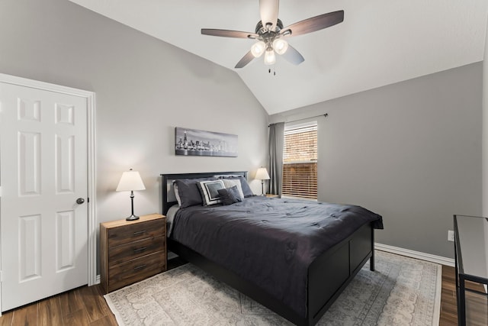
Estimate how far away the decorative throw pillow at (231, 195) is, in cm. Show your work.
Endpoints: (220, 198), (239, 193)
Real span ~ 30.6 cm
Span in the image = sqrt((239 - 220)**2 + (198 - 193)**2) = 20 px
Focal length ~ 210 px
Distance from the camera = focal length * real span / span in the image = 210 * 30.6 / 20 = 321.3 cm
